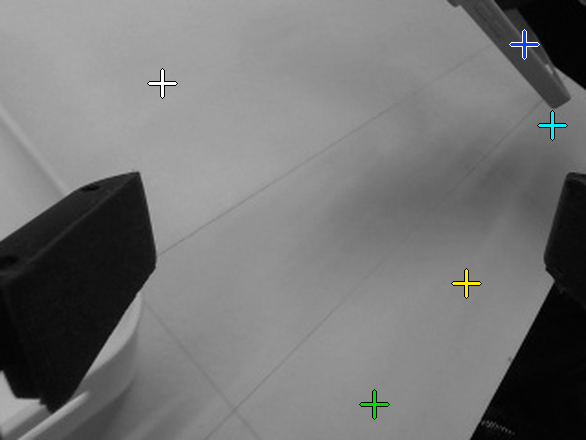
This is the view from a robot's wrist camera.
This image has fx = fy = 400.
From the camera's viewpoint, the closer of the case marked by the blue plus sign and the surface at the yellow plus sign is the case marked by the blue plus sign.
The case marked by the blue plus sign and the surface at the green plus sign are 0.211 m apart.
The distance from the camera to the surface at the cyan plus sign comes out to 0.422 m.
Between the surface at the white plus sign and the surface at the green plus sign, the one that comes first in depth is the surface at the green plus sign.
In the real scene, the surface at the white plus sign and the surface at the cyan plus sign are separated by 0.405 m, point to point.
